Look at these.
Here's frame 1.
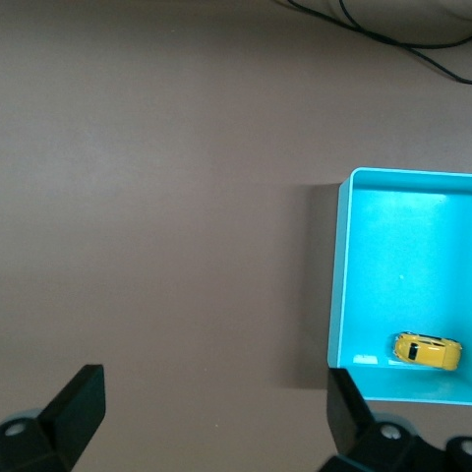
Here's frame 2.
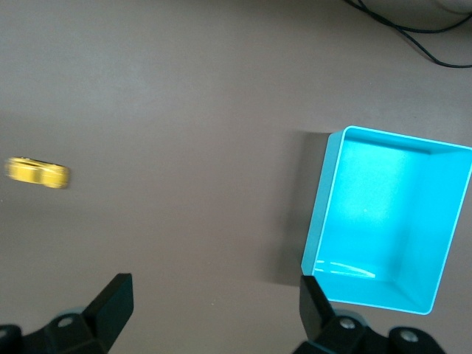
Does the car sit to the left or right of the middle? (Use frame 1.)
right
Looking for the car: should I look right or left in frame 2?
left
